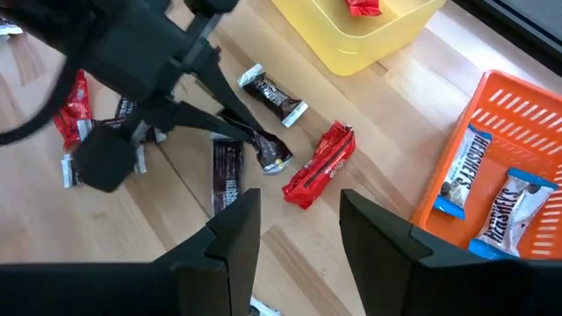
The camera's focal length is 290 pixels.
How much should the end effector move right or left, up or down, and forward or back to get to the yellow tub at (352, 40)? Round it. right 5 cm; up 6 cm; forward 16 cm
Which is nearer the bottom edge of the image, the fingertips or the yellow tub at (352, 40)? the fingertips
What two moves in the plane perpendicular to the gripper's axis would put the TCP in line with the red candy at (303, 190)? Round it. right 1 cm; down 5 cm
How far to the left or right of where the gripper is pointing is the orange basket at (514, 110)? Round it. right 19 cm
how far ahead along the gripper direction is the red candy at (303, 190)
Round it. 11 cm
